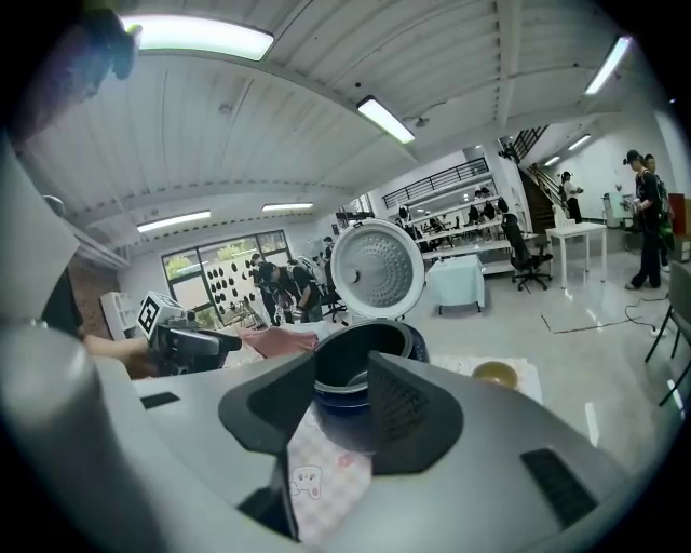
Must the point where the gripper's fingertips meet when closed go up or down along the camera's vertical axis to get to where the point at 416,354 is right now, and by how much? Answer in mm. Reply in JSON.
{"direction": "down", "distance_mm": 96}

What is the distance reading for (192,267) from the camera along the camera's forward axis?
3170 millimetres

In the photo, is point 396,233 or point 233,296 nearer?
point 396,233

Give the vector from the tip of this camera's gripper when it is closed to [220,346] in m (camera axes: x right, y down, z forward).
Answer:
(-0.175, 0.054, 0.088)

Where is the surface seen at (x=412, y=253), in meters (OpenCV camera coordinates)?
(0.155, -0.046, 0.350)

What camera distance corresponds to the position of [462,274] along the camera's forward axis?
1.710 meters

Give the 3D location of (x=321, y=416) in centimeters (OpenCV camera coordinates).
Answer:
(-4.0, 24.9, 22.9)

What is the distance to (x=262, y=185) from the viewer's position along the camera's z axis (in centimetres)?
262.4

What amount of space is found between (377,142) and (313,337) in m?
3.075

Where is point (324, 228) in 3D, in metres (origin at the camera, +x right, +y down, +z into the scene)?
(-0.723, -1.647, 5.790)

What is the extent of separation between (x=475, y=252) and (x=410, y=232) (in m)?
1.352

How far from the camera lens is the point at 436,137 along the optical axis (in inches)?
93.27

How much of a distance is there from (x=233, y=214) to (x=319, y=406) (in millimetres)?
4375

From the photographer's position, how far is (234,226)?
3814mm

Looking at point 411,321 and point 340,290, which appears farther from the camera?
point 411,321

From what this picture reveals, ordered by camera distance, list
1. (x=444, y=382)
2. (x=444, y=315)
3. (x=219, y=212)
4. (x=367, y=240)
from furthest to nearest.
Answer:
(x=219, y=212) > (x=444, y=315) > (x=367, y=240) > (x=444, y=382)

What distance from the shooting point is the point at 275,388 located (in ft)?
0.206

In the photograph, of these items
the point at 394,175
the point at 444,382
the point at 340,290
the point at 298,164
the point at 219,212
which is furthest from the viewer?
the point at 394,175

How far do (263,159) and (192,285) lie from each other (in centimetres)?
342.2

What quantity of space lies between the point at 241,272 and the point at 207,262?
3.039 feet

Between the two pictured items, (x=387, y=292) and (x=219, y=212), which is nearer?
(x=387, y=292)

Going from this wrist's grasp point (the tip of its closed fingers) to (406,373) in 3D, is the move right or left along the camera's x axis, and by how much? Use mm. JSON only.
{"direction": "right", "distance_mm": 36}

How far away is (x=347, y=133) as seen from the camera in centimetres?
194.1

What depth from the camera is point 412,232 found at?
3.376 m

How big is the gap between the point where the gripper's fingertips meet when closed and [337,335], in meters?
0.339

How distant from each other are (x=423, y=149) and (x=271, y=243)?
184.93 inches

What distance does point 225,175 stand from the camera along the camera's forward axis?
1943 millimetres
